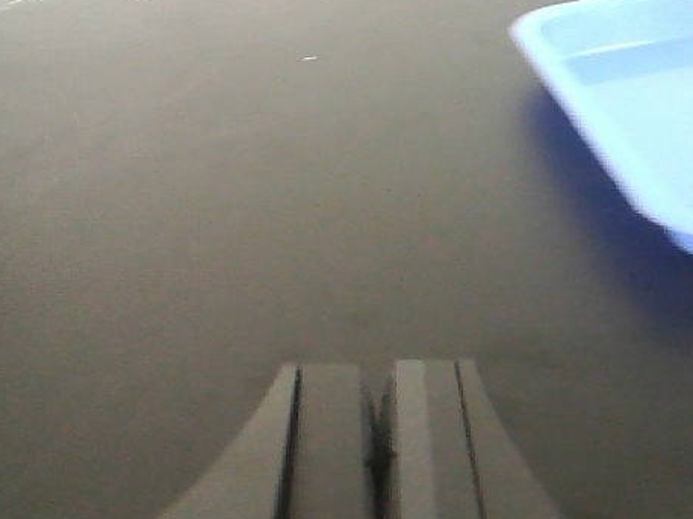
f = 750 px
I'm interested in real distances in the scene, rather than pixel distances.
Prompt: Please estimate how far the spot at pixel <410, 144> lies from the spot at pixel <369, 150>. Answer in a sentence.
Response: Measured point to point, the spot at pixel <410, 144> and the spot at pixel <369, 150> are 23 millimetres apart.

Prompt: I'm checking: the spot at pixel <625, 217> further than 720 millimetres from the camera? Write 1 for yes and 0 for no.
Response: 0

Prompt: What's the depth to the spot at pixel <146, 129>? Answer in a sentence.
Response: From where the picture was taken, the spot at pixel <146, 129> is about 479 millimetres away.

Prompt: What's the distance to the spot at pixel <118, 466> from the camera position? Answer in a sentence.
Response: From where the picture was taken, the spot at pixel <118, 466> is about 272 millimetres away.

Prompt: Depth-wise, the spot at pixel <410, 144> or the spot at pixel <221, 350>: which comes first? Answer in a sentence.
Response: Between the spot at pixel <410, 144> and the spot at pixel <221, 350>, the lens is nearest to the spot at pixel <221, 350>.

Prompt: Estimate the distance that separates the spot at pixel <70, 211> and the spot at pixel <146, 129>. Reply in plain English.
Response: Straight-line distance, the spot at pixel <70, 211> to the spot at pixel <146, 129>: 90 millimetres.

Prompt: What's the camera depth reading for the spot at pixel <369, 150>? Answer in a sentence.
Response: The photo places the spot at pixel <369, 150> at a depth of 419 millimetres.

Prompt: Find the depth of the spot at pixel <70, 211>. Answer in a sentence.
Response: Measured from the camera, the spot at pixel <70, 211> is 413 millimetres away.

